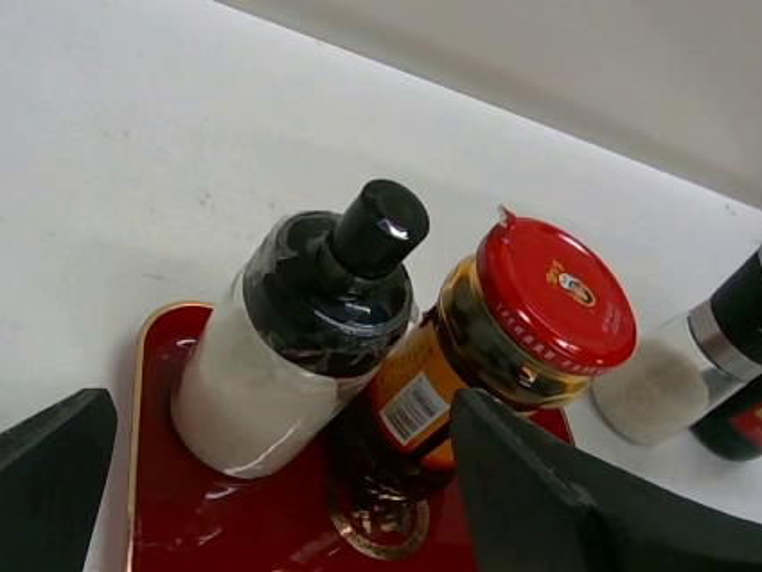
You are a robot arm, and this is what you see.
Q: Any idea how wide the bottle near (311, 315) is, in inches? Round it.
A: Best guess: 2 in.
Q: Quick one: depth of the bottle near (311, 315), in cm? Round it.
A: Its depth is about 23 cm.
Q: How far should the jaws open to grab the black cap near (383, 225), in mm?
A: Close to 31 mm.
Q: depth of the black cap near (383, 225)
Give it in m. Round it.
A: Maybe 0.21 m.
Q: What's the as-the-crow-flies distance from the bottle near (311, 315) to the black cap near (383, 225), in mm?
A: roughly 38 mm
